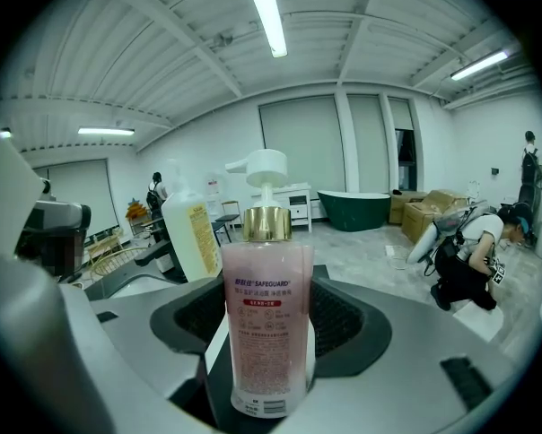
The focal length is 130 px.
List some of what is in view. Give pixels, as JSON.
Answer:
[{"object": "pink soap bottle", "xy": [266, 318]}]

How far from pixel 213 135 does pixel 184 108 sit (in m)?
0.940

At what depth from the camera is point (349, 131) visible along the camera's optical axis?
2127 mm

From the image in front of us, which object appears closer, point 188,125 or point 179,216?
point 179,216

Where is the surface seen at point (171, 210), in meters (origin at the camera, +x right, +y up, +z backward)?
(-0.207, 0.013, -0.245)

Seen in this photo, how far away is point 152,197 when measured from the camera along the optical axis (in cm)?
223.3

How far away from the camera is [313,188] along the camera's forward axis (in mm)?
2682

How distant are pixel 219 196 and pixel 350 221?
103.89 inches

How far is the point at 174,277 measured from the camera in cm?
34.1

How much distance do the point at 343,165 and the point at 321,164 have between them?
447mm

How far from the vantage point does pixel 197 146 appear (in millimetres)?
2746

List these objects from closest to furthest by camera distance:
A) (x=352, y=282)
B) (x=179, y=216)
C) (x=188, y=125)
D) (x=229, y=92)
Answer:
(x=179, y=216)
(x=352, y=282)
(x=229, y=92)
(x=188, y=125)

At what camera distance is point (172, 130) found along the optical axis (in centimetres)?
271.7

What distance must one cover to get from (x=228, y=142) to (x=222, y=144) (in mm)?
160

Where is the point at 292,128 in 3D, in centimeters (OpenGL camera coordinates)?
(44.7, 177.0, -241.2)

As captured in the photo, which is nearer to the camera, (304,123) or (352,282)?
(352,282)

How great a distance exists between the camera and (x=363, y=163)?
7.624 ft

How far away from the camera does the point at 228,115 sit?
2.452 meters
